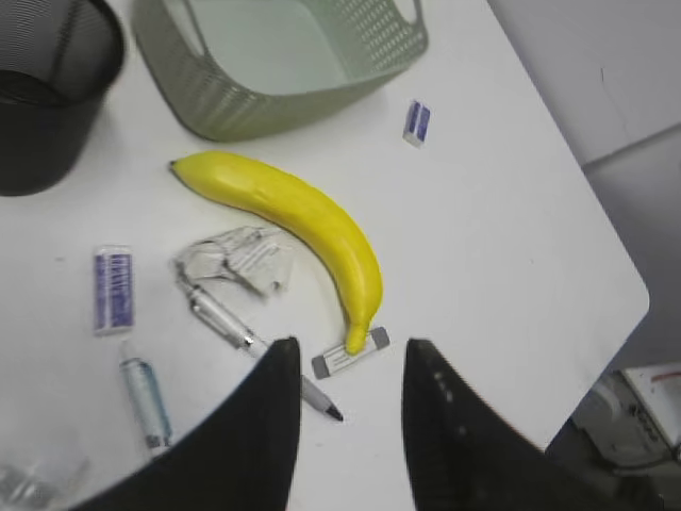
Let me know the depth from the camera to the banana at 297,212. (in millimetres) The camera is 372 millimetres from the banana at 297,212.
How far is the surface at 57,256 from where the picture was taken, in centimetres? Close to 30.0 centimetres.
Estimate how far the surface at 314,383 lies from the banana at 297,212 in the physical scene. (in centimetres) About 12.0 centimetres, straight-line.
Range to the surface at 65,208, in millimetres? Somewhere near 312 millimetres.
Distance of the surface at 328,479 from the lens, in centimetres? 34.4 centimetres, roughly.
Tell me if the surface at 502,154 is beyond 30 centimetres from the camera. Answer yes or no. Yes.
